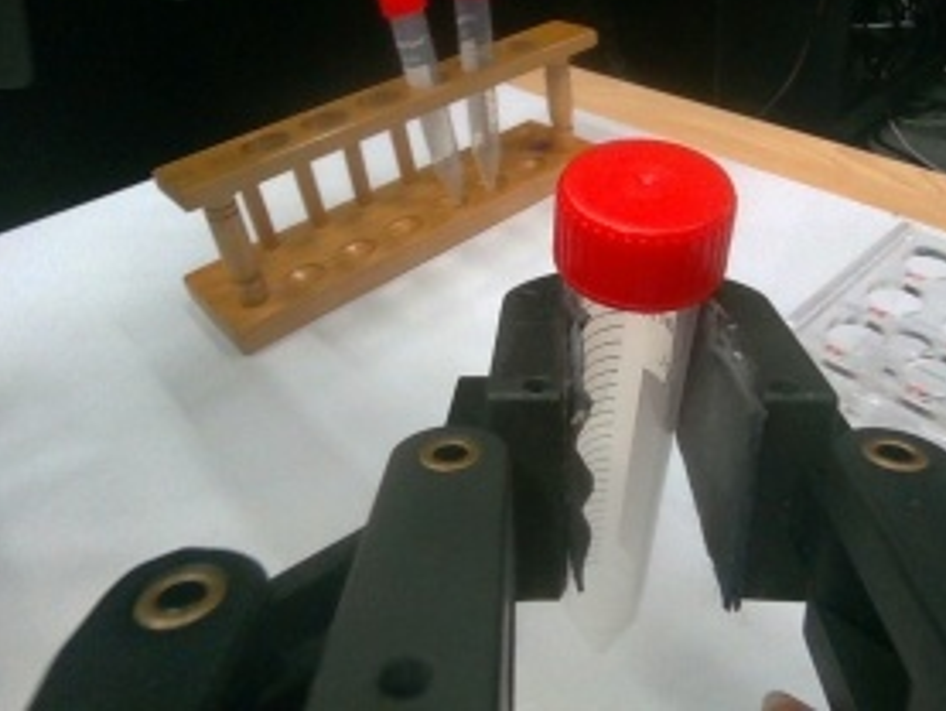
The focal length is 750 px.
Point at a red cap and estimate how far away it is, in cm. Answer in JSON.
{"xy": [643, 189], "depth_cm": 7.2}
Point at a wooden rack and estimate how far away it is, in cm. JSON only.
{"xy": [281, 275], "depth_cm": 37.0}
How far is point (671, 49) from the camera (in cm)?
157.3
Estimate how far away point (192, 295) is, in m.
0.371
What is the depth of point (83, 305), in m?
0.389
